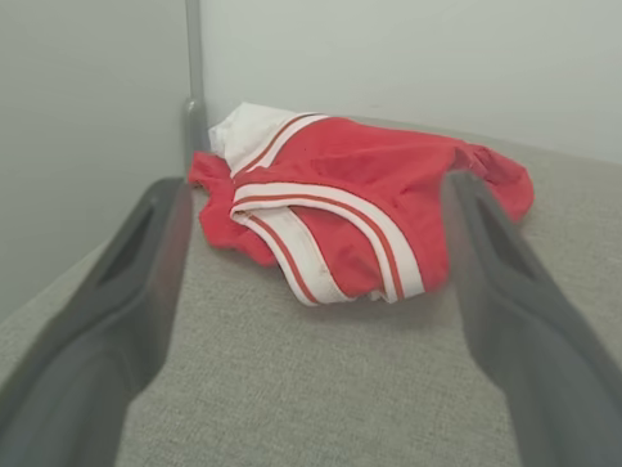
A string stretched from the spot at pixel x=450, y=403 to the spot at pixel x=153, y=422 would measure 0.135 m.
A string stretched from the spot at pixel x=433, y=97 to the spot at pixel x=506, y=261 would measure 0.720 m.
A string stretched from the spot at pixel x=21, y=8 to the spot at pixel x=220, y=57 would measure 0.317 m.
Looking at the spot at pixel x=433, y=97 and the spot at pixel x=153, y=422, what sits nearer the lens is the spot at pixel x=153, y=422.
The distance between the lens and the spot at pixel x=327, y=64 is 0.816 m.
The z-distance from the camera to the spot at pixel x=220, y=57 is 0.884 m.
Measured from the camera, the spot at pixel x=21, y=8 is 0.610 m away.
